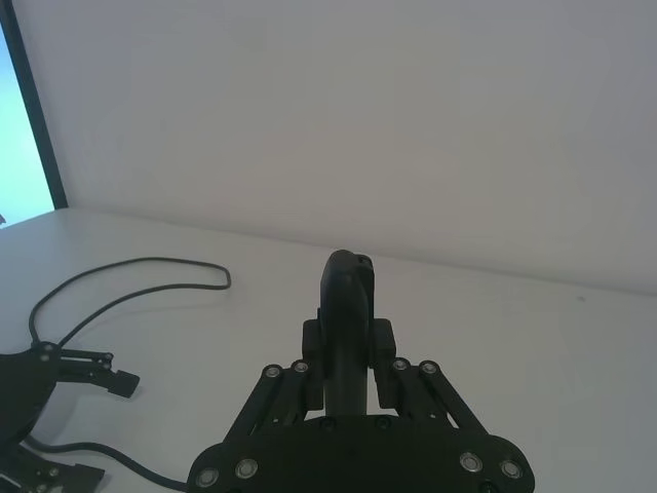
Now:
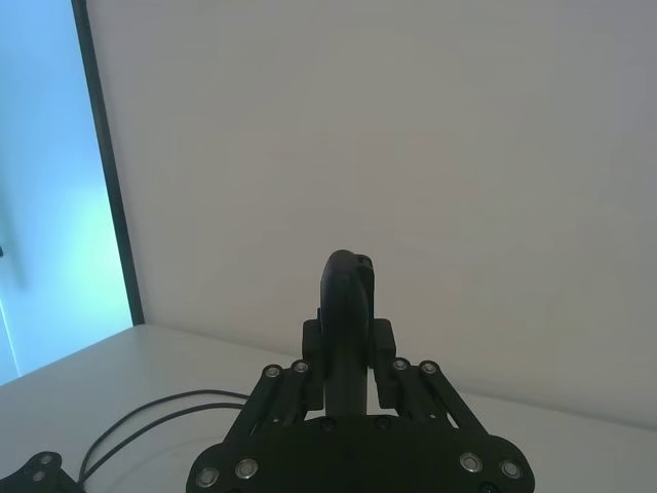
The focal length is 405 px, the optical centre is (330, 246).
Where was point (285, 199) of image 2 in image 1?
[225, 67]
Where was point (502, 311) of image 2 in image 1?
[433, 185]
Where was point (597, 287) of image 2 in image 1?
[516, 160]
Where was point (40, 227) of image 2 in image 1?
out of view
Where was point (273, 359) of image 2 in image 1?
[214, 236]
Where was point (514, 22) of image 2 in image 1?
out of view
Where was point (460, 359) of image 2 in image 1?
[392, 231]
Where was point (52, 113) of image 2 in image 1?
out of view
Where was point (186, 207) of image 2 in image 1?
[110, 74]
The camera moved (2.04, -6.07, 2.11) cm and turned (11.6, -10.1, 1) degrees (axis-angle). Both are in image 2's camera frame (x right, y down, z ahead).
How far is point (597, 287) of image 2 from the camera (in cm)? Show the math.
In image 1: (516, 160)
Lens distortion: small
With the camera's turn undone = (516, 160) rotated by (-11.6, 10.1, -1) degrees = (604, 235)
Parallax in y = 235 - 287 = -52 px
Pixels from centre = 235 - 246 = -11 px
Depth = (focal length × move down - pixels from centre × move ahead) / parallax = (405 × (-6.07) - (-11) × 2.11) / (-52) = (-2458.35 - (-23.21)) / (-52) = -2435.14 / (-52) = 46.8 cm
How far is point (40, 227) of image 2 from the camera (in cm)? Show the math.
In image 1: out of view, so can't triangulate
Depth ≈ 93.5 cm
